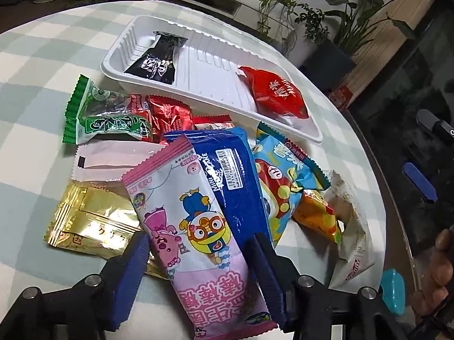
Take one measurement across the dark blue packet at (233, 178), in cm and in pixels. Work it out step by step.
Physical size ≈ 7.9 cm
Endpoints: (201, 130), (269, 229)
Size in pixels = sqrt((269 - 201)^2 + (229 - 130)^2) = 120 px
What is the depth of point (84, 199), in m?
0.14
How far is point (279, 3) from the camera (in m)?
1.53
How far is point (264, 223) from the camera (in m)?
0.13
